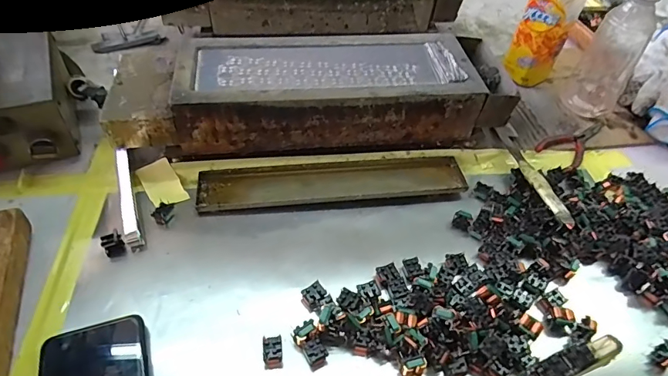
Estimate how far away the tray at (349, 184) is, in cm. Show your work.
Opposite edges: (196, 193), (463, 174)
Real span ≈ 30.4 cm
Span in pixels = √((463 − 196)² + (193 − 174)²) = 268 px
Focal length ≈ 440 px
Depth = focal length × real span ÷ span in pixels = 440 × 30.4 ÷ 268 = 49.9 cm
